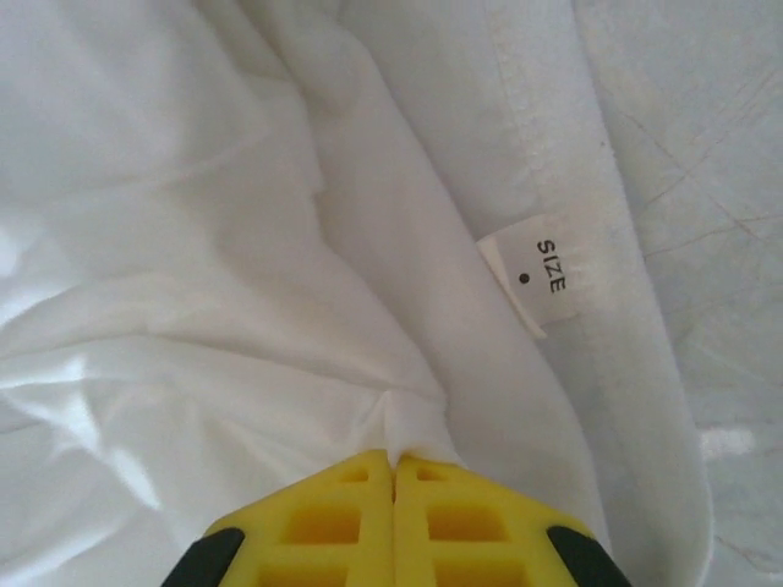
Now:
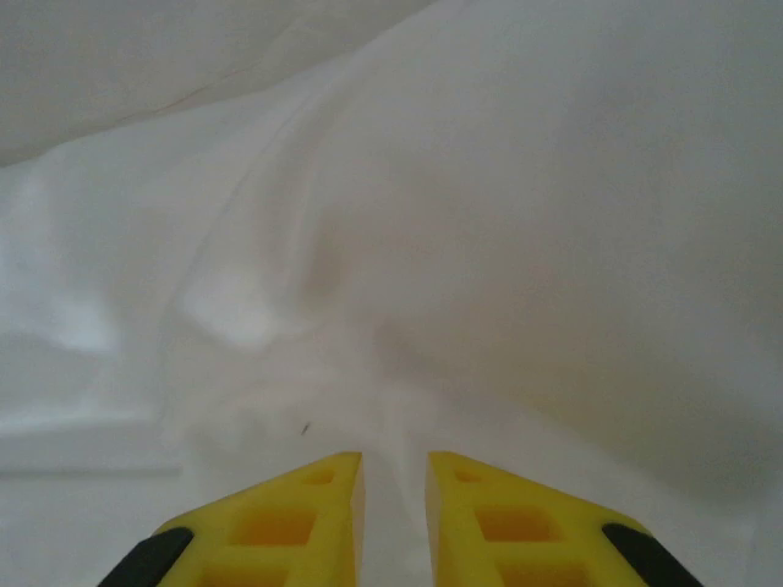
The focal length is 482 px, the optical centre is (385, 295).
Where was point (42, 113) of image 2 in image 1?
out of view
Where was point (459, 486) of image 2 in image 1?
on the gripper
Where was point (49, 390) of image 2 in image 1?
out of view
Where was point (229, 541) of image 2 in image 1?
on the gripper
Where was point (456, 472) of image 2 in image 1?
on the gripper
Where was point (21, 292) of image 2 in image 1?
out of view
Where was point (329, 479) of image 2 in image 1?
on the gripper
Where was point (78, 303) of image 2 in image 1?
out of view
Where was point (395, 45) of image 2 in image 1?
out of view
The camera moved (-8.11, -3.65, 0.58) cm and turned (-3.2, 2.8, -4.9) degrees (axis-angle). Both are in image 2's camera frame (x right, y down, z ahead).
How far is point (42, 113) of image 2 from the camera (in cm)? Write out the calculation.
Match in image 1: out of view, so can't triangulate
Depth by eye: about 16.1 cm
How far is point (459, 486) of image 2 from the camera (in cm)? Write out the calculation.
Match in image 1: it moves with the camera, so can't triangulate
Depth by eye: about 7.5 cm
